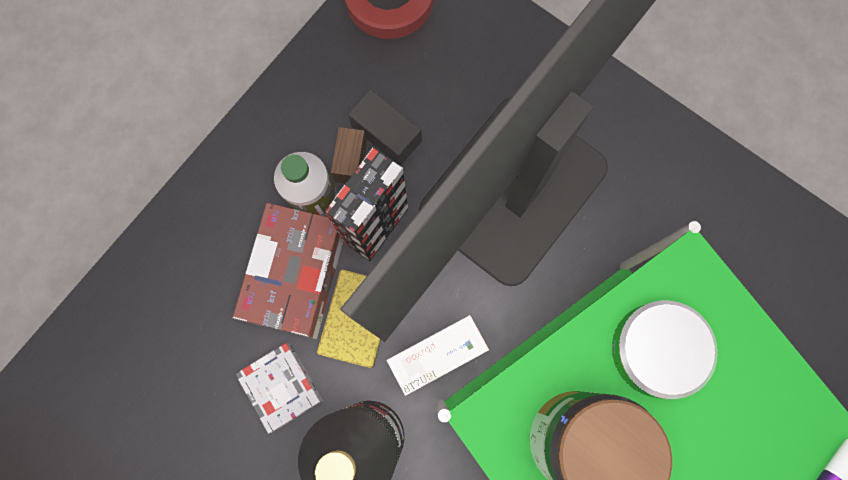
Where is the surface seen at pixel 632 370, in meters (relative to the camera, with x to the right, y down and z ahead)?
(0.180, 0.112, 0.588)

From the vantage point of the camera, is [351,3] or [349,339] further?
[351,3]

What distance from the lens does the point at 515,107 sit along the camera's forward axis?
431mm

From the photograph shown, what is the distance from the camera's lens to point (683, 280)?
63.8 cm

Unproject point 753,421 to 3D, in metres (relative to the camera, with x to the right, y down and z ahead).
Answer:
(0.296, 0.163, 0.613)

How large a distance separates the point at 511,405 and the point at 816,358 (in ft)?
1.574

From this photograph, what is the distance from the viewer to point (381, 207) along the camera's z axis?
29.39 inches

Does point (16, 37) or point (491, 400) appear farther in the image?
point (16, 37)

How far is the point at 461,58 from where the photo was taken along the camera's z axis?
0.941 meters

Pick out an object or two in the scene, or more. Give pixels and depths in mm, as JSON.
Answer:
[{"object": "monitor", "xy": [491, 168], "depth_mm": 516}, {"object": "block", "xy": [348, 153], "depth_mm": 871}]

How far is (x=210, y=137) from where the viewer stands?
3.026 ft

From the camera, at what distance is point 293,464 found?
33.06 inches

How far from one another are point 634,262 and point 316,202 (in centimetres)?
39.2

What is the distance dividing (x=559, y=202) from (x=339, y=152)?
0.292 metres

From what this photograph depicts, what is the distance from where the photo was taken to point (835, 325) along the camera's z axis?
86.7 cm

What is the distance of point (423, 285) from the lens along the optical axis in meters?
0.670

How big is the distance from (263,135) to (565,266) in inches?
17.26
